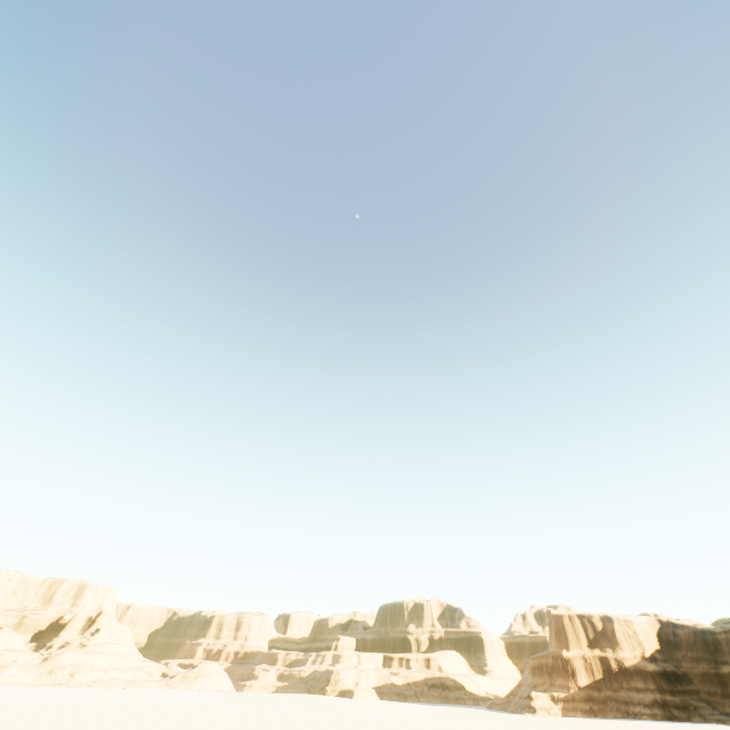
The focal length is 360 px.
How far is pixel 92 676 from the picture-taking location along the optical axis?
71562 mm

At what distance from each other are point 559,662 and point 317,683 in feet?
159

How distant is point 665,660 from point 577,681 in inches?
619

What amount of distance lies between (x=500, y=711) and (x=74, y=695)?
69417 millimetres

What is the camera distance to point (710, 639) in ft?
208

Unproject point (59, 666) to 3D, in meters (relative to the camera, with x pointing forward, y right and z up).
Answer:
(71.69, -59.93, -59.25)

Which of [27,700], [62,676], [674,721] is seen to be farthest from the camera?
[62,676]

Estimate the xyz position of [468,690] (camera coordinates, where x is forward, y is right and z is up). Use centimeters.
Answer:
(7588, 2146, -6769)

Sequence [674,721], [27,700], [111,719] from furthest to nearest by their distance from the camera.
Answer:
1. [674,721]
2. [27,700]
3. [111,719]

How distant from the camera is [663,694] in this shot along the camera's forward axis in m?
58.2

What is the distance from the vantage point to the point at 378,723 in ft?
139

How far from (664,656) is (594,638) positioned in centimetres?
1101

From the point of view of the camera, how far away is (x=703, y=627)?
65.2 meters

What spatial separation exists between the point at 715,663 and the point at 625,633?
12775mm

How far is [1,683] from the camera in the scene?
64125mm

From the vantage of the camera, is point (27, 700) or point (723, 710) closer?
point (27, 700)

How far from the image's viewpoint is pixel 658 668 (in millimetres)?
61281

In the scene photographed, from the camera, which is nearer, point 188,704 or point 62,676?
point 188,704

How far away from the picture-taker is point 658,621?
228 feet

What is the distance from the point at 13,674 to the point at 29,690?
20.8 meters

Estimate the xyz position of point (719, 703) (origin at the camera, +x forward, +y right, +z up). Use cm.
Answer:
(5747, 5576, -5325)

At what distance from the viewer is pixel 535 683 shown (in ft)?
214
